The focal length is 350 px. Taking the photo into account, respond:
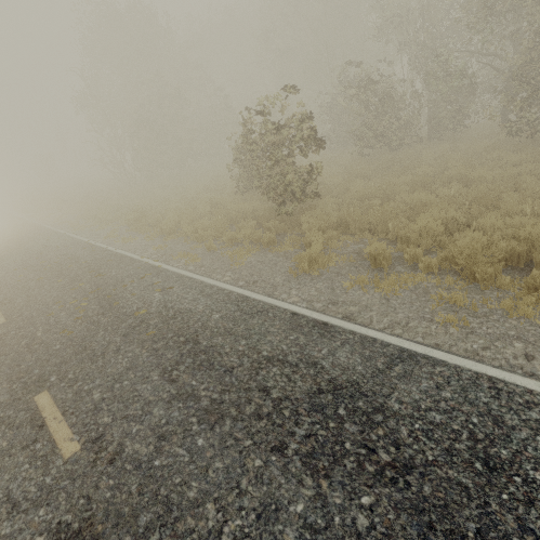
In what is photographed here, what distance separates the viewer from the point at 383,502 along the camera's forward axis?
2993 mm

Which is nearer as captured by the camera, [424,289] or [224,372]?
[224,372]

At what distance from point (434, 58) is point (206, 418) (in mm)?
15983

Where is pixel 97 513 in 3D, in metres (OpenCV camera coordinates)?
(-1.55, 2.16, 3.19)

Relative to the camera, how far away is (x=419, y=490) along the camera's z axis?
10.0ft

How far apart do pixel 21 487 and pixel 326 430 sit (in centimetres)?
315

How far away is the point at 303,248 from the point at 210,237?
349 cm

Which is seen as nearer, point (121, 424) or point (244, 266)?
point (121, 424)

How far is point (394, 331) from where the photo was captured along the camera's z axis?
522 centimetres

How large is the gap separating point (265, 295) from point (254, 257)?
2.38m

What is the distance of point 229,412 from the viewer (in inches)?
158

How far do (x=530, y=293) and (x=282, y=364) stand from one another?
12.8 ft

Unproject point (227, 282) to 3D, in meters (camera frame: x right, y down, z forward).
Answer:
(-0.95, 0.26, 7.59)

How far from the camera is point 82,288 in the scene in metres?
8.22

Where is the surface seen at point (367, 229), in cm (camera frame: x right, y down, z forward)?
(254, -110, 932)

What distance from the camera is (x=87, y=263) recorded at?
10075mm

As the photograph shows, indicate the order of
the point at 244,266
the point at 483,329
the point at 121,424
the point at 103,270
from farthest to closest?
the point at 103,270 > the point at 244,266 > the point at 483,329 > the point at 121,424

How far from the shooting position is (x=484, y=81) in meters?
18.5

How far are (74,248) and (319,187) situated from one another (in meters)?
9.59

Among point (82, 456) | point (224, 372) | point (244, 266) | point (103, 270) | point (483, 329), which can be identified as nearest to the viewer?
point (82, 456)

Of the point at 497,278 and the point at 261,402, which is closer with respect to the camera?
the point at 261,402

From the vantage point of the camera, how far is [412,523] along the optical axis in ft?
9.32
